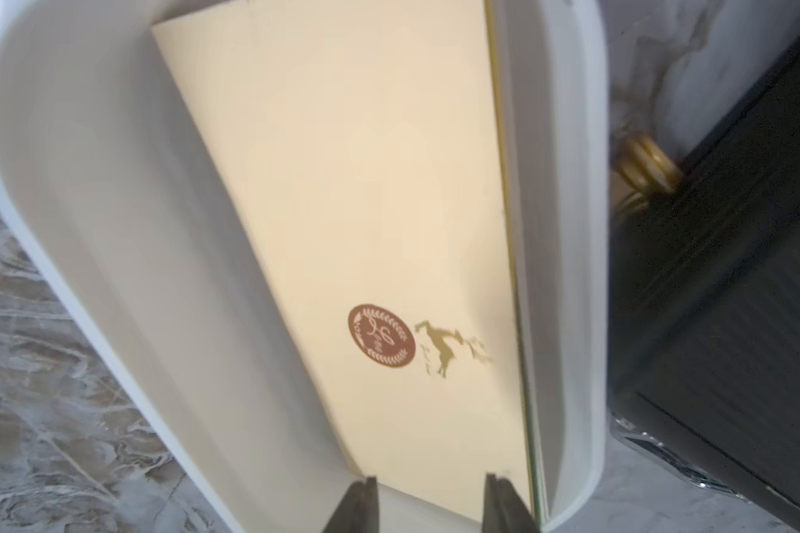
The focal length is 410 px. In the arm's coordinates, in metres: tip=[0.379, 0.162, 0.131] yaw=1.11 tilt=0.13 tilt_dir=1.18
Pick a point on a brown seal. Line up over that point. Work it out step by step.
Brown seal: at (382, 336)
Where the gripper would land: (413, 338)
Gap right in the image ~ -0.012 m
Gap up in the image ~ -0.005 m
Image right, in the arm's axes = (cos(yaw), sin(yaw)) = (cos(1.11), sin(1.11)) = (0.445, 0.896)
Image up, in the arm's axes = (-sin(yaw), cos(yaw)) = (-0.896, 0.445)
Move = gap right * image right + gap up * image up = -0.012 * (0.445, 0.896) + (-0.005) * (-0.896, 0.445) = (-0.001, -0.013) m
Target = tip + move = (0.379, 0.162) + (-0.001, -0.013) = (0.378, 0.149) m
Distance to move = sqrt((-0.001)**2 + (-0.013)**2) = 0.013 m
Lined up before the move (within 0.02 m)? 0.013 < 0.02, so yes
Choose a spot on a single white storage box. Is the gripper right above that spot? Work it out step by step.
Single white storage box: at (68, 191)
Where the gripper would land: (413, 338)
Gap right in the image ~ -0.100 m
Gap up in the image ~ 0.054 m
Image right, in the arm's axes = (cos(yaw), sin(yaw)) = (cos(1.11), sin(1.11)) = (0.445, 0.896)
Image up, in the arm's axes = (-sin(yaw), cos(yaw)) = (-0.896, 0.445)
Move = gap right * image right + gap up * image up = -0.100 * (0.445, 0.896) + 0.054 * (-0.896, 0.445) = (-0.093, -0.066) m
Target = tip + move = (0.379, 0.162) + (-0.093, -0.066) = (0.286, 0.096) m
Distance to move = sqrt((-0.093)**2 + (-0.066)**2) = 0.114 m
Lined up (within 0.02 m)? 0.114 >= 0.02, so no
